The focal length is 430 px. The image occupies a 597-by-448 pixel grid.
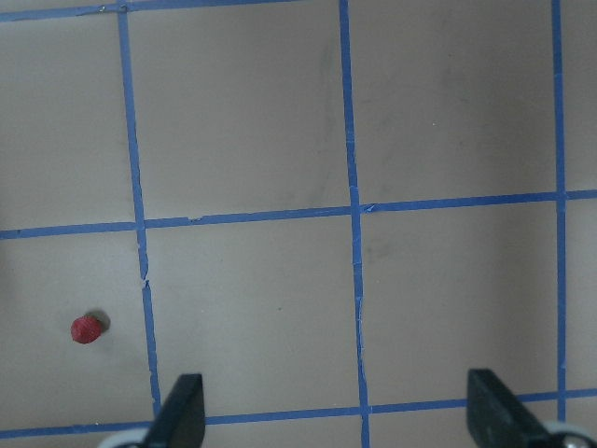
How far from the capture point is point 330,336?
505 millimetres

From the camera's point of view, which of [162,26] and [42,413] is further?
[42,413]

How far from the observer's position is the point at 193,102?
0.479m

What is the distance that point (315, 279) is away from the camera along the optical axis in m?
0.499

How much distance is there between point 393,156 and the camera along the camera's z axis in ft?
1.603

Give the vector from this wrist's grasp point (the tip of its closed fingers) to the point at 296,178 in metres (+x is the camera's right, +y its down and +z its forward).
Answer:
(-0.016, -0.111, 0.328)

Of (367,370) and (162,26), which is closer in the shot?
(162,26)

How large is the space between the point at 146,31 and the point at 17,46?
5.63 inches

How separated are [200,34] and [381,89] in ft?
0.681

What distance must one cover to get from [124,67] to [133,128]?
66 mm

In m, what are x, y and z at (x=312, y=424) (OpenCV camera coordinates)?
(0.015, 0.236, 0.514)

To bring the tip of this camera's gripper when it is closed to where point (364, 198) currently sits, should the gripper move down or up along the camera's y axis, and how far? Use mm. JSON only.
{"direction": "up", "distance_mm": 89}

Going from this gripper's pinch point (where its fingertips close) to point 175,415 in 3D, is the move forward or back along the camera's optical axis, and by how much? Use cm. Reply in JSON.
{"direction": "back", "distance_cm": 4.2}

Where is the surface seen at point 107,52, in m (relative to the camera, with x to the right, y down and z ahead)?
(-0.210, -0.189, 0.473)

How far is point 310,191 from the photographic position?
1.609ft

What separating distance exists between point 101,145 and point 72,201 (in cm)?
7.1

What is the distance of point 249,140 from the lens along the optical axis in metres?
0.484

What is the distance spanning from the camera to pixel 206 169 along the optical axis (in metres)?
0.486

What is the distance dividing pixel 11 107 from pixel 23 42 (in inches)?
2.84

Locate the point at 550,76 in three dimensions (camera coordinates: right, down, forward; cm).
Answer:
(28.1, -16.8, 48.3)

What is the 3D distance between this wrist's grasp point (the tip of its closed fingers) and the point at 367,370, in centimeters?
37.3

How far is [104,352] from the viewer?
0.501 meters

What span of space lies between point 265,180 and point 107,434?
0.352 m

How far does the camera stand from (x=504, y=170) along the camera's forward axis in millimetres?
492
